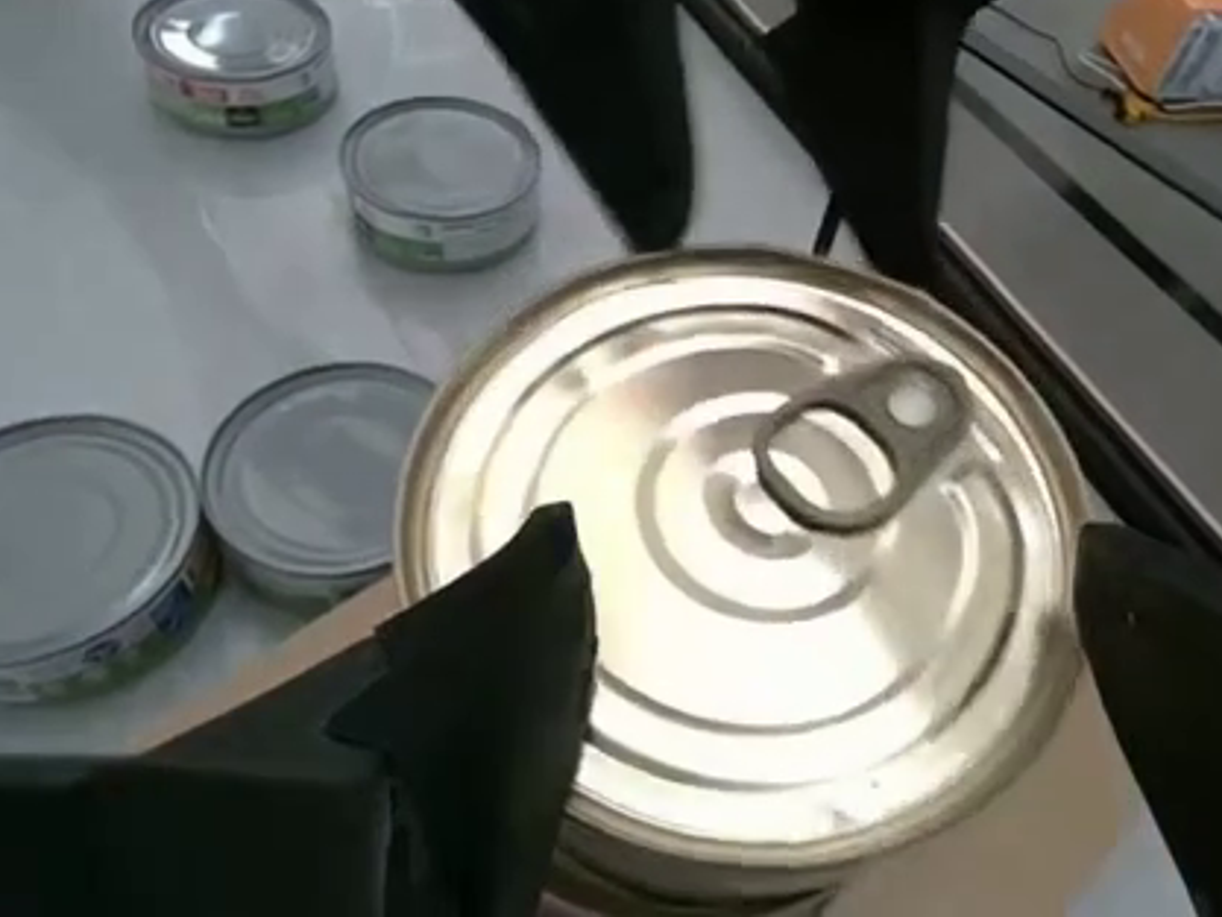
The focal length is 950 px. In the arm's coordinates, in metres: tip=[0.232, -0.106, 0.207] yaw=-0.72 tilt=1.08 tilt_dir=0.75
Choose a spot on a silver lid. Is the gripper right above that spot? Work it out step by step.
Silver lid: at (27, 546)
Where the gripper would land: (836, 572)
Error right in the image ~ -0.188 m
Error up in the image ~ 0.082 m
Image right, in the arm's axes = (cos(yaw), sin(yaw)) = (cos(-0.72), sin(-0.72)) = (0.752, -0.659)
Image up, in the arm's axes = (-sin(yaw), cos(yaw)) = (0.659, 0.752)
Move = error right * image right + error up * image up = -0.188 * (0.752, -0.659) + 0.082 * (0.659, 0.752) = (-0.087, 0.186) m
New position = tip + move = (0.232, -0.106) + (-0.087, 0.186) = (0.145, 0.080) m
Distance to move = sqrt((-0.087)**2 + 0.186**2) = 0.205 m
Lined up (within 0.02 m)? 0.205 >= 0.02, so no
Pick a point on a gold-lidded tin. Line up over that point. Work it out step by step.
Gold-lidded tin: at (230, 33)
Where the gripper would land: (836, 572)
Error right in the image ~ -0.222 m
Error up in the image ~ 0.345 m
Image right, in the arm's axes = (cos(yaw), sin(yaw)) = (cos(-0.72), sin(-0.72)) = (0.752, -0.659)
Image up, in the arm's axes = (-sin(yaw), cos(yaw)) = (0.659, 0.752)
Move = error right * image right + error up * image up = -0.222 * (0.752, -0.659) + 0.345 * (0.659, 0.752) = (0.060, 0.406) m
New position = tip + move = (0.232, -0.106) + (0.060, 0.406) = (0.292, 0.300) m
Distance to move = sqrt(0.060**2 + 0.406**2) = 0.410 m
Lined up already (within 0.02 m)? 0.410 >= 0.02, so no
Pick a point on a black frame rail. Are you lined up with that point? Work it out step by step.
Black frame rail: at (1147, 502)
Where the gripper would land: (836, 572)
Error right in the image ~ 0.190 m
Error up in the image ~ 0.160 m
Image right, in the arm's axes = (cos(yaw), sin(yaw)) = (cos(-0.72), sin(-0.72)) = (0.752, -0.659)
Image up, in the arm's axes = (-sin(yaw), cos(yaw)) = (0.659, 0.752)
Move = error right * image right + error up * image up = 0.190 * (0.752, -0.659) + 0.160 * (0.659, 0.752) = (0.248, -0.005) m
New position = tip + move = (0.232, -0.106) + (0.248, -0.005) = (0.480, -0.111) m
Distance to move = sqrt(0.248**2 + (-0.005)**2) = 0.248 m
Lined up (within 0.02 m)? 0.248 >= 0.02, so no
